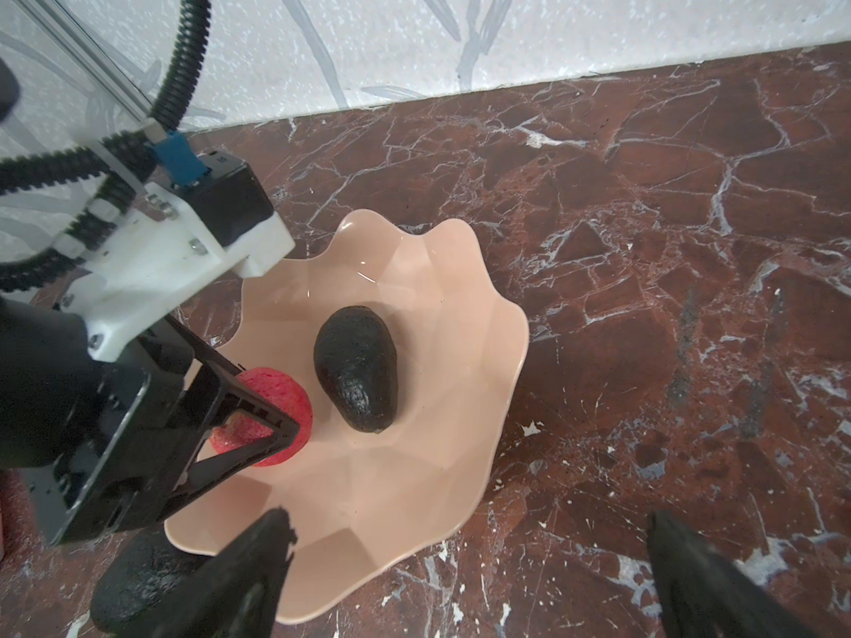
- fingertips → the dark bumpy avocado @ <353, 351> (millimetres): 174
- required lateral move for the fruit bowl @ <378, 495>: left
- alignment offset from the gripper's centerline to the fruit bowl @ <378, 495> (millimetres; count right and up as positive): (-54, -116)
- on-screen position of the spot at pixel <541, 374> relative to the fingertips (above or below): above
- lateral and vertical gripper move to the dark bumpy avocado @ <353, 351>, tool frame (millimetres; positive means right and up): (-73, -43)
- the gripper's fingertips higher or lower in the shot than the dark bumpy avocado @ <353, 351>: lower
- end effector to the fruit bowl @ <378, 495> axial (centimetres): 10
